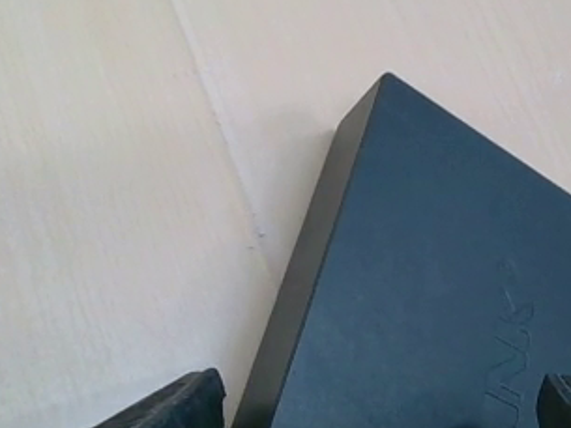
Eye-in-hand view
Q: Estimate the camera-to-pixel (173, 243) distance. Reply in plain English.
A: Around 16.7 centimetres.
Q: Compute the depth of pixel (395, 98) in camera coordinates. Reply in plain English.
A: 17.8 centimetres.
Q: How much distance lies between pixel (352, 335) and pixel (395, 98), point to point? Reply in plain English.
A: Best guess: 6.4 centimetres.
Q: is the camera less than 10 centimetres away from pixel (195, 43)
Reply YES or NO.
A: NO
